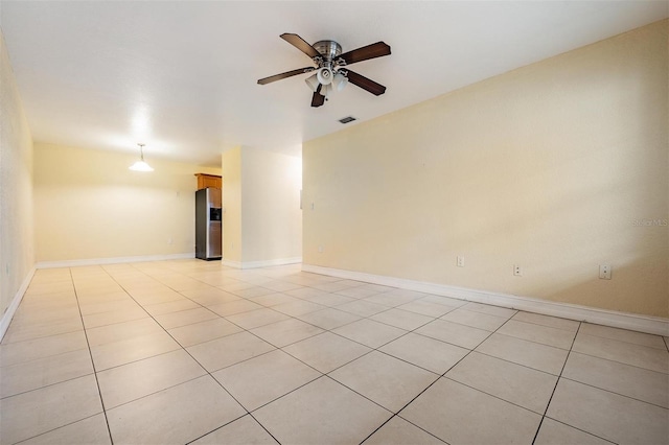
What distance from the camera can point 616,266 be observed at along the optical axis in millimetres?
2324

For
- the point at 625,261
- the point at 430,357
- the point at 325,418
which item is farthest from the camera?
the point at 625,261

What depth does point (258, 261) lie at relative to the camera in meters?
5.69

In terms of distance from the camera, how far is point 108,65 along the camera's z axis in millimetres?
2684

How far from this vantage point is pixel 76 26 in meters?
2.17

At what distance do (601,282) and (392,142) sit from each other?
8.90 ft

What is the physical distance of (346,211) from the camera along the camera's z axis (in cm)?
454

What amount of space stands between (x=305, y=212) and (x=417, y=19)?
3672 mm

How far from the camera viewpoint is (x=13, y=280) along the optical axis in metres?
2.82

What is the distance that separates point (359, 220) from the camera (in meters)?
4.34

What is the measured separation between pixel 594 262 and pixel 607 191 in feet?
2.08

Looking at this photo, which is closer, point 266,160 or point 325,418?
point 325,418

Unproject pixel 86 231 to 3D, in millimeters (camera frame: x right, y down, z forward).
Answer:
(-5314, 190, 5809)

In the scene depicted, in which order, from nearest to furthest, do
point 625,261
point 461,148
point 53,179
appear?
point 625,261, point 461,148, point 53,179

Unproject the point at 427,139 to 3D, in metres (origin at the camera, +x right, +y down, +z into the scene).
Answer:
(1.20, -1.07, 3.51)

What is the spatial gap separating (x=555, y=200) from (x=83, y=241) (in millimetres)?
8126

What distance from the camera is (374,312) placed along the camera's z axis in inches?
107

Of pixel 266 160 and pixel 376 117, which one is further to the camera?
pixel 266 160

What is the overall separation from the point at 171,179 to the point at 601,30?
7.97 meters

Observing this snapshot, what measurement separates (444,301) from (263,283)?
252 centimetres

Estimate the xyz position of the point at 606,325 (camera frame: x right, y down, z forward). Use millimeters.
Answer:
(2348, 888, 2340)

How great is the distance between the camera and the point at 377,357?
1796 mm

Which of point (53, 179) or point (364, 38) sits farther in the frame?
point (53, 179)
